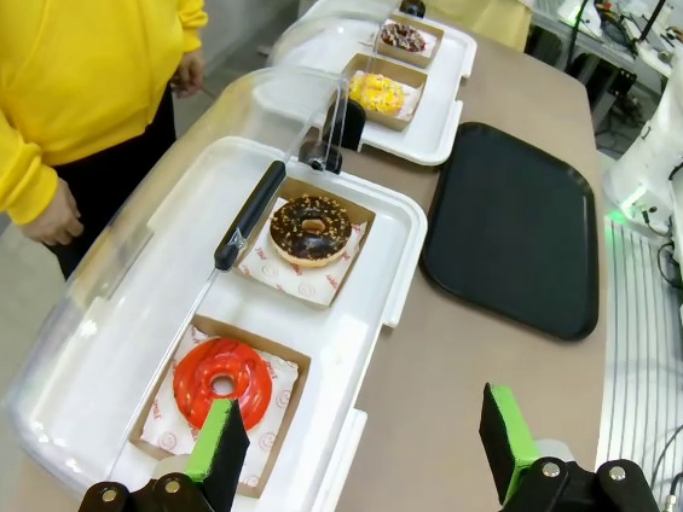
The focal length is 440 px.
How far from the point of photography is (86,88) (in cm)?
46.4

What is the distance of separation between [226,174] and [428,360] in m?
0.344

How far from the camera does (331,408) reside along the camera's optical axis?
0.413 metres

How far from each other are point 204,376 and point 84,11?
17.27 inches

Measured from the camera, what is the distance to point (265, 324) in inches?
17.81

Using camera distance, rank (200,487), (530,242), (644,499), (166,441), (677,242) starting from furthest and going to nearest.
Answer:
(677,242) > (530,242) > (166,441) > (200,487) > (644,499)

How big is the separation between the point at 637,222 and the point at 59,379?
1.075m

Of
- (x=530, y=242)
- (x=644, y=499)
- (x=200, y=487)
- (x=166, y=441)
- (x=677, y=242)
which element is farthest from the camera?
(x=677, y=242)

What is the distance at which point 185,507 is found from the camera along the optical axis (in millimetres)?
84

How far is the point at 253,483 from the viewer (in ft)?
1.178

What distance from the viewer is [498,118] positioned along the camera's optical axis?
730 millimetres

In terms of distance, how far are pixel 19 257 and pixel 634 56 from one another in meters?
2.483

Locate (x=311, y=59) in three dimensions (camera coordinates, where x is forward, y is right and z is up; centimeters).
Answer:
(72.0, -5.1, 34.7)

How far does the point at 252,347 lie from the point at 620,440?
606mm

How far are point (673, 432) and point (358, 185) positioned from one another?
0.709 meters

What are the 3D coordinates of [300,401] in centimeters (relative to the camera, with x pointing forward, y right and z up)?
(41.2, -4.0, -14.3)

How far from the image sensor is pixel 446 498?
0.385 m

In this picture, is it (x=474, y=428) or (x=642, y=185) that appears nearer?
(x=474, y=428)

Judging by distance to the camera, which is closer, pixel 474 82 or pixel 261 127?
pixel 261 127

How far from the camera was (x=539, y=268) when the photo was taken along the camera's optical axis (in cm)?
56.1

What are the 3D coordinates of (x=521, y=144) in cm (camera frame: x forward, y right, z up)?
(69.3, 30.9, 19.3)

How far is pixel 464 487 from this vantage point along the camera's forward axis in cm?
39.3

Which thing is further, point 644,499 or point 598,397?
point 598,397
